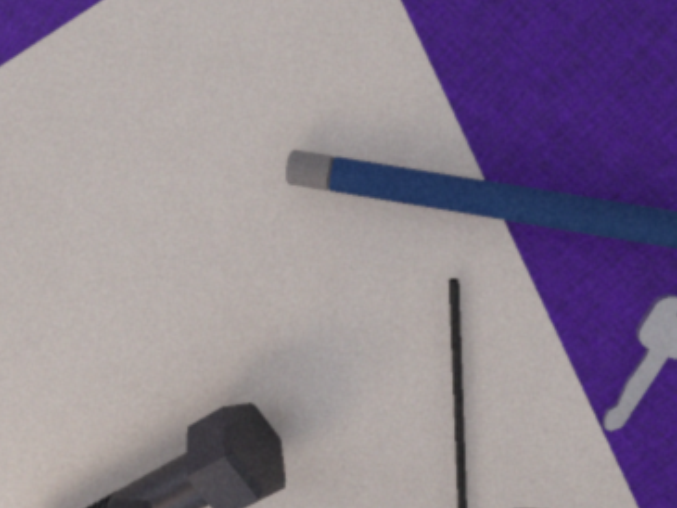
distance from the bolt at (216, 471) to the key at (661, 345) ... 0.144 m.
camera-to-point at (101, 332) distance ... 0.210 m.
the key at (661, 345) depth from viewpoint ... 0.185 m.
